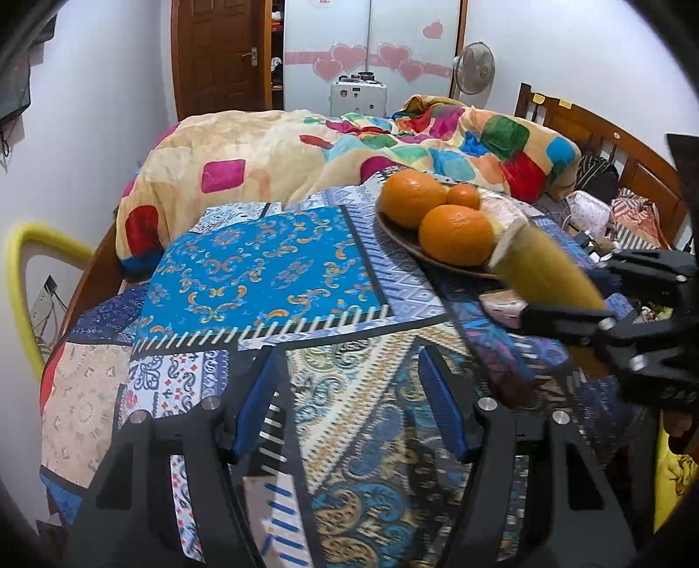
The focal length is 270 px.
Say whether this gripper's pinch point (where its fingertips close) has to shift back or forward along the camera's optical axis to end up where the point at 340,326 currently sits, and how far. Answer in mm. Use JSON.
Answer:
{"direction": "forward", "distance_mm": 55}

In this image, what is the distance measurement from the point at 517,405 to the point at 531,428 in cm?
9.3

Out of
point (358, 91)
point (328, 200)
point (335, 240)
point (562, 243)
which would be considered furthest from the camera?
point (358, 91)

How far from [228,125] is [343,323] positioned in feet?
2.168

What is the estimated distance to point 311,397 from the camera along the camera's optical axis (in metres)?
0.145

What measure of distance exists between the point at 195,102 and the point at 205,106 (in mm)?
121

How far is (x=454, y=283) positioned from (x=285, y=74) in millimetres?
2021

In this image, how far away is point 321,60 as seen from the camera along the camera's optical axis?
4.733 feet

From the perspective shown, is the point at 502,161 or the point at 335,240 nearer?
the point at 335,240

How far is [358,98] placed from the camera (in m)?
1.407

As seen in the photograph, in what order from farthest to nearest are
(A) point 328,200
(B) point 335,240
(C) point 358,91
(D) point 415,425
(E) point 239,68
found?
(E) point 239,68 → (C) point 358,91 → (A) point 328,200 → (B) point 335,240 → (D) point 415,425

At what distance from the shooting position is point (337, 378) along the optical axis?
154mm

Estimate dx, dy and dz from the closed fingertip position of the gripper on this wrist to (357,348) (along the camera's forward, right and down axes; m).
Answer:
(0.041, 0.005, 0.008)

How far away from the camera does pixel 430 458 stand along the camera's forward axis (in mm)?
116

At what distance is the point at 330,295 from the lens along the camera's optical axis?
0.677ft

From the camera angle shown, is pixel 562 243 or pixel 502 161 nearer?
pixel 562 243

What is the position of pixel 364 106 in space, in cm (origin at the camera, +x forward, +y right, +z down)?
(144.7, 8.7, -111.3)

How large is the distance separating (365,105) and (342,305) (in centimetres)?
168.8

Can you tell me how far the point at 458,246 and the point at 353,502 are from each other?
0.177m

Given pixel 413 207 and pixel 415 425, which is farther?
pixel 413 207

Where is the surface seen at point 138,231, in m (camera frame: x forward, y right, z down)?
(0.431, -0.450, -0.107)

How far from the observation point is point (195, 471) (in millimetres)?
45

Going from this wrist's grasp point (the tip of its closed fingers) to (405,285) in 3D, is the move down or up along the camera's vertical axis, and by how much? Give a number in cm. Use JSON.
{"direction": "up", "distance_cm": 3.2}

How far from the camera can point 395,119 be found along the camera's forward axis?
3.285ft

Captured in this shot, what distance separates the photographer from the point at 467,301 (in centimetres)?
20.2

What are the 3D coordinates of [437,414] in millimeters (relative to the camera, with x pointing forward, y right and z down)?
(87, 33, 49)

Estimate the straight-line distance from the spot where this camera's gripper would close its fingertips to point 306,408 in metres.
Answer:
0.045
